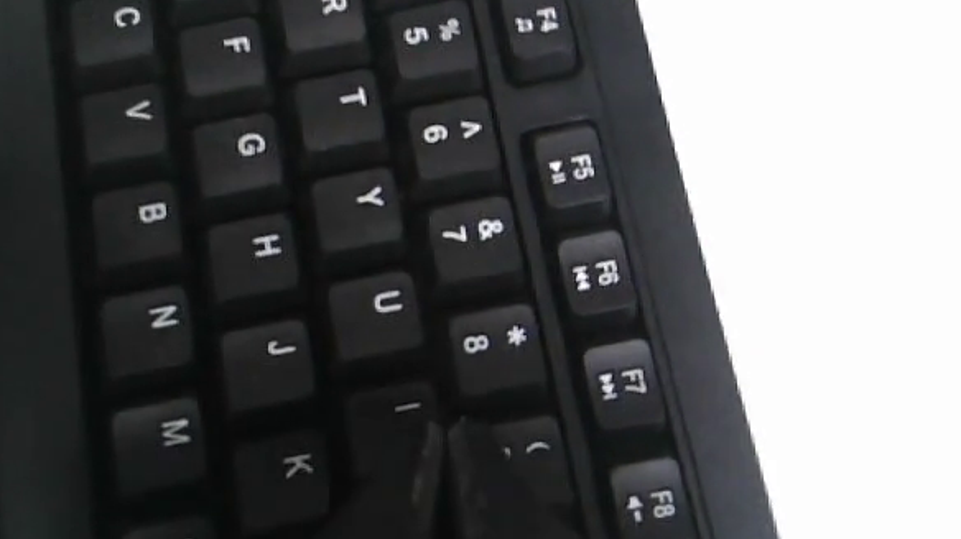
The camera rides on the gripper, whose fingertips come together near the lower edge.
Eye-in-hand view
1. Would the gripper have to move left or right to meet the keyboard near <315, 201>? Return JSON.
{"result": "left"}
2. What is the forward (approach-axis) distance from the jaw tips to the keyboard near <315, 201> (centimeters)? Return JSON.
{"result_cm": 3.8}
